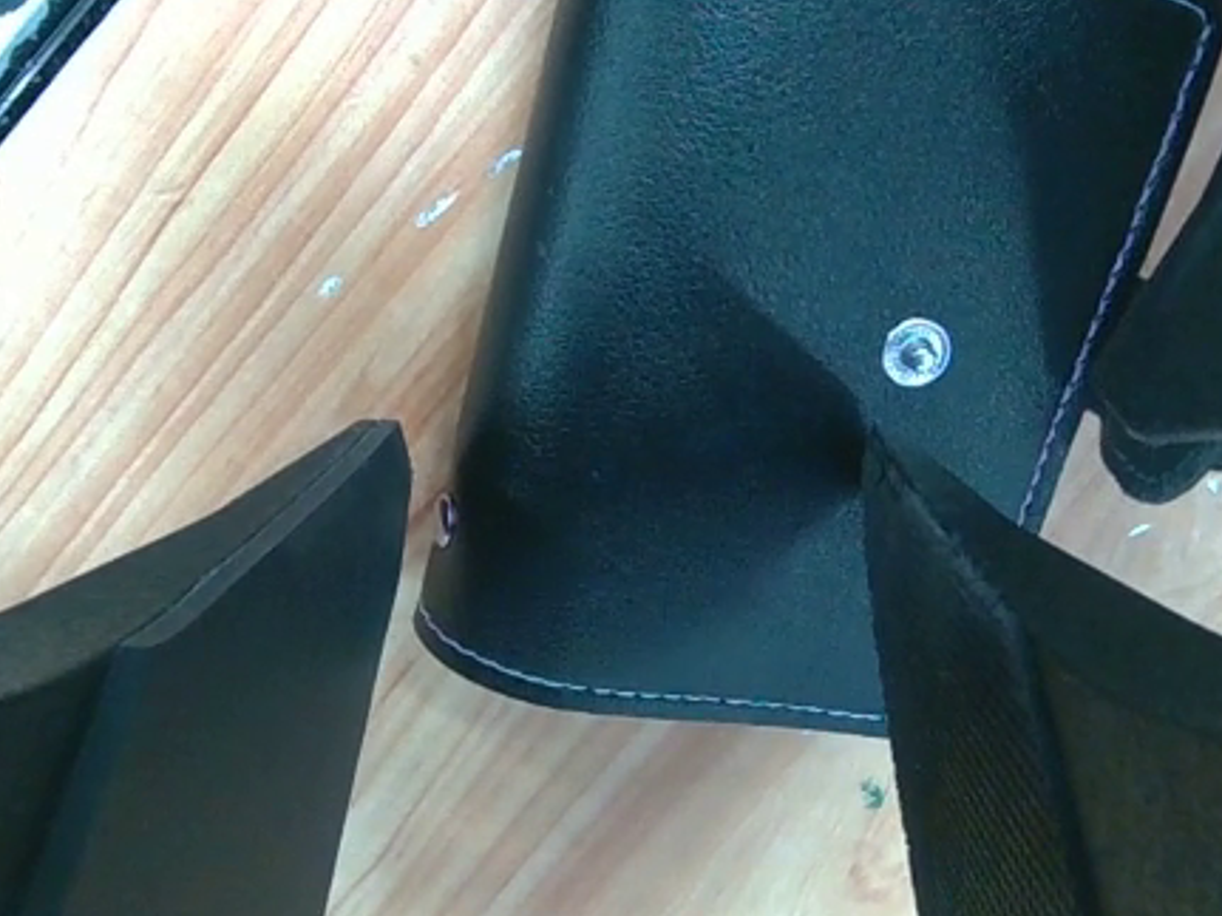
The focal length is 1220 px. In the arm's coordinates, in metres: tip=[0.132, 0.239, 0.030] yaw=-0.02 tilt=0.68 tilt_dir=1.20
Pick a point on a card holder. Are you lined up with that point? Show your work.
Card holder: at (877, 83)
Where the gripper would land, going straight down: (620, 451)
Error right in the image ≈ 0.028 m
Error up in the image ≈ 0.045 m
Image right, in the arm's axes = (cos(yaw), sin(yaw)) = (cos(-0.02), sin(-0.02)) = (1.000, -0.020)
Image up, in the arm's axes = (-sin(yaw), cos(yaw)) = (0.020, 1.000)
Move = error right * image right + error up * image up = 0.028 * (1.000, -0.020) + 0.045 * (0.020, 1.000) = (0.029, 0.044) m
Target = tip + move = (0.132, 0.239) + (0.029, 0.044) = (0.161, 0.283) m
Distance to move = sqrt(0.029^2 + 0.044^2) = 0.053 m
Lined up (within 0.02 m)? 0.053 >= 0.02, so no
